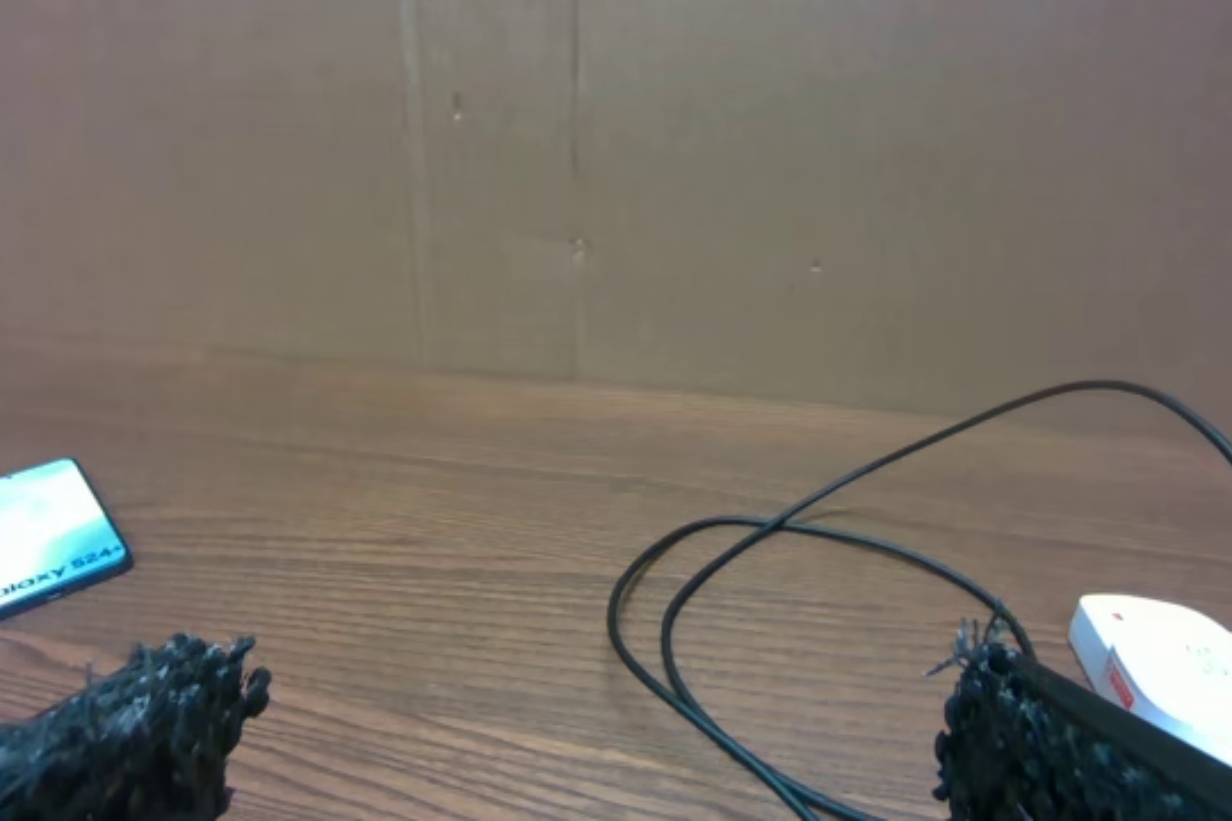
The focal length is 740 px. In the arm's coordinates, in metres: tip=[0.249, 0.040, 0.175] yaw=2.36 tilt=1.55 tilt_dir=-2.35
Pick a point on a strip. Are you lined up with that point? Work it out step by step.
Strip: pixel (1217, 680)
Going straight down, the gripper lands: below the image
Error right in the image ~ 0.226 m
Error up in the image ~ 0.131 m
Image right, in the arm's axes = (cos(yaw), sin(yaw)) = (cos(2.36), sin(2.36)) = (-0.710, 0.704)
Image up, in the arm's axes = (-sin(yaw), cos(yaw)) = (-0.704, -0.710)
Move = error right * image right + error up * image up = 0.226 * (-0.710, 0.704) + 0.131 * (-0.704, -0.710) = (-0.253, 0.066) m
Goal = tip + move = (0.249, 0.040) + (-0.253, 0.066) = (-0.004, 0.106) m
Length of the move = sqrt((-0.253)**2 + 0.066**2) = 0.261 m
Lined up (within 0.02 m)? 0.261 >= 0.02, so no
